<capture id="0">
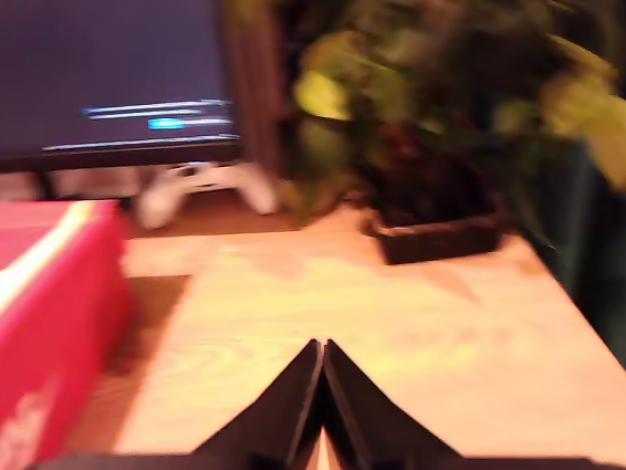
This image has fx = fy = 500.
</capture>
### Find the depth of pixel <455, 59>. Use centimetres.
I'd say 39.1 cm.

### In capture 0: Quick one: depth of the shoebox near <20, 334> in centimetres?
Depth: 29.5 cm.

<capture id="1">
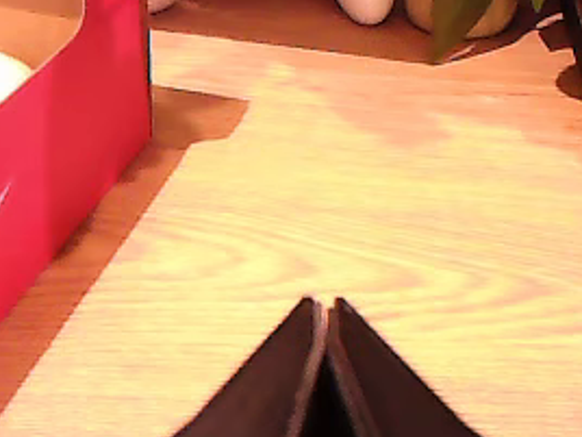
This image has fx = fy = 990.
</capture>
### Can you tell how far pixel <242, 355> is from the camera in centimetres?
I'd say 34.2 cm.

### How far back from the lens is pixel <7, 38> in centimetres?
Its depth is about 44.0 cm.

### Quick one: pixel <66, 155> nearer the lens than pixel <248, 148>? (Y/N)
Y.

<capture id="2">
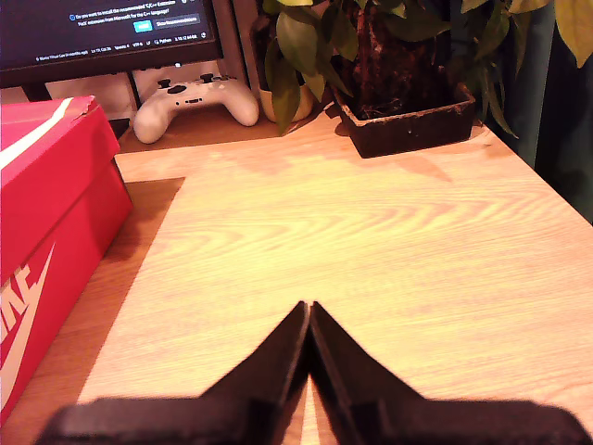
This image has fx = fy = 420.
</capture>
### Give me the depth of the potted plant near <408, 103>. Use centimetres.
Roughly 48.9 cm from the viewpoint.

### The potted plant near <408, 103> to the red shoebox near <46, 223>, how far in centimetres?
It's about 38.4 cm.

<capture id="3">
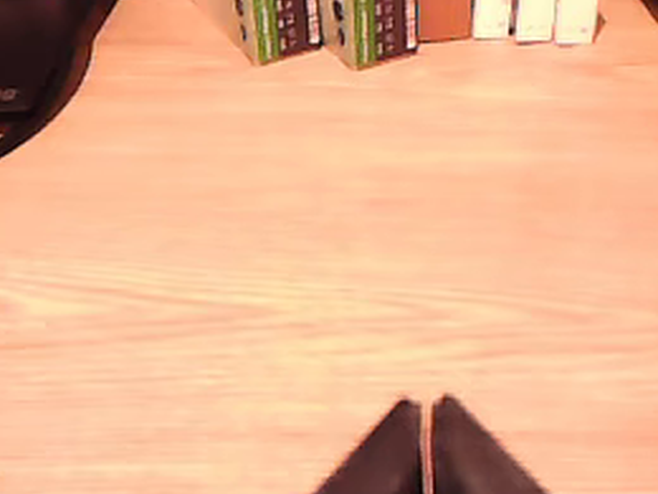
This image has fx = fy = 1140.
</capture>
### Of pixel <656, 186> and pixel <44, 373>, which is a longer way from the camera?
Pixel <656, 186> is further.

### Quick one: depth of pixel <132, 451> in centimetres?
Roughly 31.0 cm.

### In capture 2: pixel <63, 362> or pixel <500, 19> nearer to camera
Looks like pixel <63, 362>.

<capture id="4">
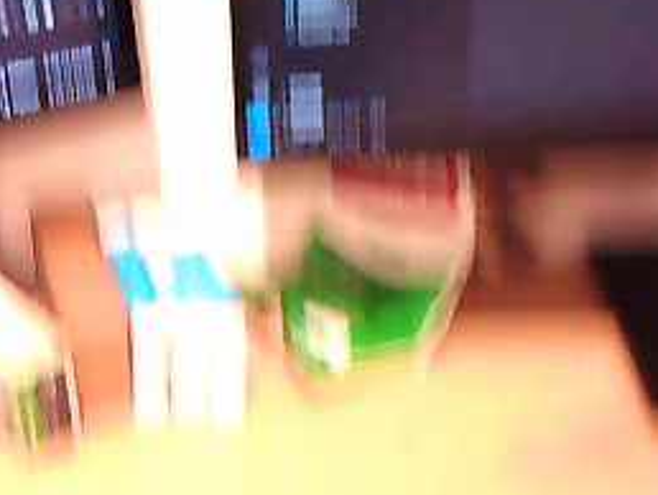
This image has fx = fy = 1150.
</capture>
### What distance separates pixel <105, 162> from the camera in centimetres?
I'd estimate 64.4 cm.

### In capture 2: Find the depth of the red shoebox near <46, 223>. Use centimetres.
28.6 cm from the camera.

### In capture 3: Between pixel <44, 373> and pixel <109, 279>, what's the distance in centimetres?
My estimate is 4.5 cm.

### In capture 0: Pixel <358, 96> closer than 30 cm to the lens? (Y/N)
N.

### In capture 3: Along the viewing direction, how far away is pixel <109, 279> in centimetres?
Close to 37.3 cm.

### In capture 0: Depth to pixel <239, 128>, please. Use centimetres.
Looks like 45.1 cm.

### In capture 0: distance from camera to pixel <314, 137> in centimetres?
44.8 cm.

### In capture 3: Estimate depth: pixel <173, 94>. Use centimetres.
The depth is 47.7 cm.

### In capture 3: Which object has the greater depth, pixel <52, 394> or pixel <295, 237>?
Pixel <295, 237> is the farther one.

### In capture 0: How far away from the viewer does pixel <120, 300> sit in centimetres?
It's 42.9 cm away.

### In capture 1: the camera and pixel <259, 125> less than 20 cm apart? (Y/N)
N.

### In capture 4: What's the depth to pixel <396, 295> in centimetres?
That's 60.8 cm.

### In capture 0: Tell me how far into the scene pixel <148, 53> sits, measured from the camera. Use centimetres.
Approximately 42.7 cm.

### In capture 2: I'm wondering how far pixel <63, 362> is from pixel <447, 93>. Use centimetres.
My estimate is 44.3 cm.

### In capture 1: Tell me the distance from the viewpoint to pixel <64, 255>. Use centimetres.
Around 38.4 cm.

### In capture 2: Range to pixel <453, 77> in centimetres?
It's about 46.8 cm away.

